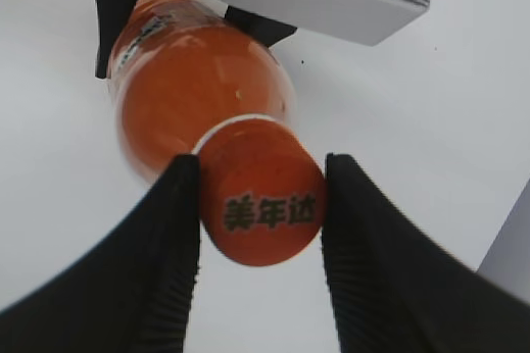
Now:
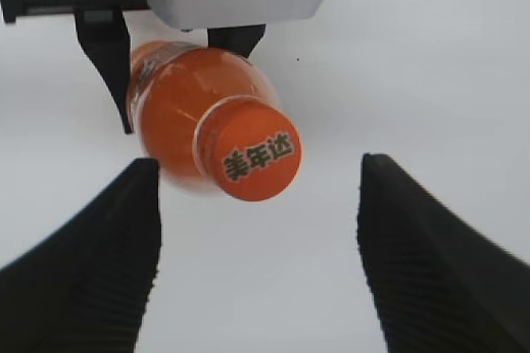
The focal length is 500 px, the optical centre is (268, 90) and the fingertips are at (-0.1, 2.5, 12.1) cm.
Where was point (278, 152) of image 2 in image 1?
[297, 216]
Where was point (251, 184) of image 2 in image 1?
[247, 244]
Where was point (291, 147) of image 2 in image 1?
[314, 215]
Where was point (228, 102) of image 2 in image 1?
[257, 121]
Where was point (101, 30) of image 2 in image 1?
out of view
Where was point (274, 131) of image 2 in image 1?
[303, 188]
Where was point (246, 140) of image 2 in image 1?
[266, 188]
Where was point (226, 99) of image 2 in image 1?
[254, 116]
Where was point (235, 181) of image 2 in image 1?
[230, 231]
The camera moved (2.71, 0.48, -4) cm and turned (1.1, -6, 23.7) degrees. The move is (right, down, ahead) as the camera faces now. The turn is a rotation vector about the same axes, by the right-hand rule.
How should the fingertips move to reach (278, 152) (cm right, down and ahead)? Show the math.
Match in image 1: (297, 216)
Lens distortion: small
Corrected for the turn = (297, 216) rotated by (-1.1, 6, -23.7) degrees = (400, 195)
Shift in x = 400 − 278 = 122 px
Pixels from centre = 400 − 268 = 132 px
Depth = (focal length × move right − pixels from centre × move ahead) / shift = (500 × 2.71 − 132 × (-4)) / 122 = (1355 − (-528)) / 122 = 1883 / 122 = 15.4 cm
Right of the camera = (x − centre x) × depth / focal length = (278 − 268) × 15.4 / 500 = 0.3 cm
Down from the camera = (y − centre y) × depth / focal length = (152 − 90) × 15.4 / 500 = 1.9 cm
Offset = (right, down, depth) − fingertips = (0.3, 1.9, 15.4) − (-0.1, 2.5, 12.1) = (0.4, -0.6, 3.3) cm
Between the fingers? no
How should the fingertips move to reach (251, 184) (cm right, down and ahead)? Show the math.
Match in image 1: (247, 244)
Lens distortion: small
Corrected for the turn = (247, 244) rotated by (-1.1, 6, -23.7) degrees = (365, 240)
Shift in x = 365 − 251 = 114 px
Pixels from centre = 365 − 268 = 97 px
Depth = (focal length × move right − pixels from centre × move ahead) / shift = (500 × 2.71 − 97 × (-4)) / 114 = (1355 − (-388)) / 114 = 1743 / 114 = 15.3 cm
Right of the camera = (x − centre x) × depth / focal length = (251 − 268) × 15.3 / 500 = -0.5 cm
Down from the camera = (y − centre y) × depth / focal length = (184 − 90) × 15.3 / 500 = 2.9 cm
Offset = (right, down, depth) − fingertips = (-0.5, 2.9, 15.3) − (-0.1, 2.5, 12.1) = (-0.4, 0.4, 3.2) cm
Between the fingers? no
